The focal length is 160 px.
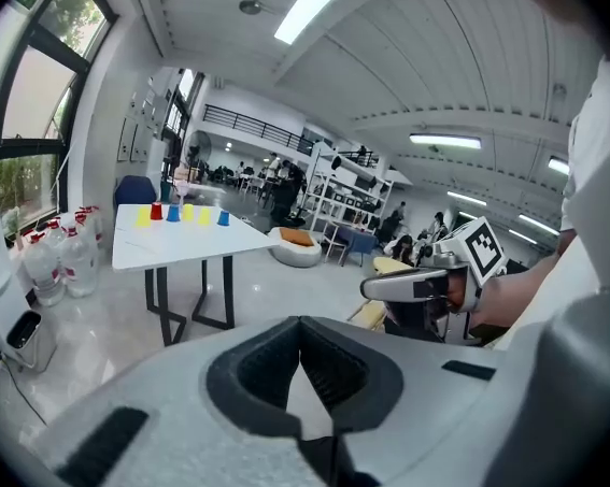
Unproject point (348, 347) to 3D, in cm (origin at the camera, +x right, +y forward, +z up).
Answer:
(2.0, 6.7, -4.8)

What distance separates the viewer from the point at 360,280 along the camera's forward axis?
2571 mm

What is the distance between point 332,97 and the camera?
2377mm

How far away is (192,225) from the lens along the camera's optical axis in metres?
0.711

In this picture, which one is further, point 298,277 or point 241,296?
point 298,277

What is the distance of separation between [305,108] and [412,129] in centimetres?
214.6

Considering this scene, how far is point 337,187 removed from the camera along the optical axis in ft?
11.062

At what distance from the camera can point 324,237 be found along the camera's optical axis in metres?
2.812

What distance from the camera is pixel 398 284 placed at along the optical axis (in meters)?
0.172

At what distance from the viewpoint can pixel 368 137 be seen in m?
3.350

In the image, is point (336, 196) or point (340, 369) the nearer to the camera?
point (340, 369)

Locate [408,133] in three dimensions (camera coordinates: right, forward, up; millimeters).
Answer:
(2171, 2665, 2248)

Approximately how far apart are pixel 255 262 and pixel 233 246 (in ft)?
4.991

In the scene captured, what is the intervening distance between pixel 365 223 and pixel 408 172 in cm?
273.1

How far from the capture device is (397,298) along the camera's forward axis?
17.1cm

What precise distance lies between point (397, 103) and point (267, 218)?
134.21 inches

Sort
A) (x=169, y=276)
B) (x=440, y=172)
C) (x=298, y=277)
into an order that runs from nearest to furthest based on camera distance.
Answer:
(x=169, y=276) → (x=298, y=277) → (x=440, y=172)

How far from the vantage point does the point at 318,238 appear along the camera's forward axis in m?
3.109

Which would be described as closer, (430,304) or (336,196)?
(430,304)

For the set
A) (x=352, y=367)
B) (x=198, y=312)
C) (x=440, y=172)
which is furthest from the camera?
(x=440, y=172)

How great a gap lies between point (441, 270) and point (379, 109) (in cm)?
347.2

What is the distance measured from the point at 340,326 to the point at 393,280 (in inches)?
4.45

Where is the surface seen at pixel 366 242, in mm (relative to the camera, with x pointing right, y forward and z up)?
(1058, 2723, 15)
